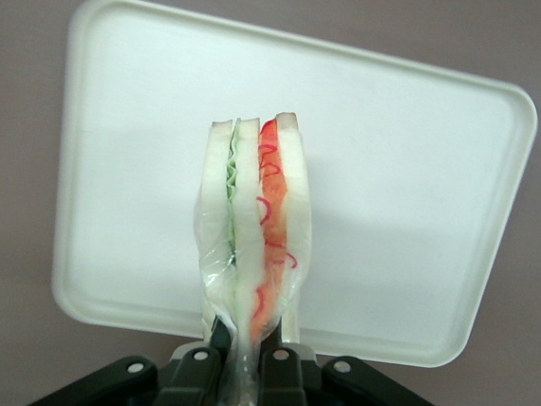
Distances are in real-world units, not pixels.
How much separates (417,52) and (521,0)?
0.092 m

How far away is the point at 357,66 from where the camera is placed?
0.297 metres

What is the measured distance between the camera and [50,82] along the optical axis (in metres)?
0.292

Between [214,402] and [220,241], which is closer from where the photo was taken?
[214,402]

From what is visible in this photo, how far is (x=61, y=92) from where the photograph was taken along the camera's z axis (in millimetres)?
294

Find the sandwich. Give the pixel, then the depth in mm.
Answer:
(255,233), 153 mm

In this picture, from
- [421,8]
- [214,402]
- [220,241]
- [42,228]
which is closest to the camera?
[214,402]

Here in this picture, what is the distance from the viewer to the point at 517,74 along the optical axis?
0.304 metres

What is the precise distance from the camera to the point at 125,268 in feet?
1.059

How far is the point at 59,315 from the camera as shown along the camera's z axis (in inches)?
13.01

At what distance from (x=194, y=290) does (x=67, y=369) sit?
0.142 m

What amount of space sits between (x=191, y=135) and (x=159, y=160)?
3.4 cm

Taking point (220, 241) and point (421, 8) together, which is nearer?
point (220, 241)

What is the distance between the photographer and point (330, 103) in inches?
11.90

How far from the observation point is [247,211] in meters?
0.159

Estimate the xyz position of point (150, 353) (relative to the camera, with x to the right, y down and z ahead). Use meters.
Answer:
(-0.112, 0.140, 0.342)

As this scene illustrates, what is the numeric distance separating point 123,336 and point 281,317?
0.249 m

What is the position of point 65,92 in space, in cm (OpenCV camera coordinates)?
(-16.2, -8.7, 29.4)
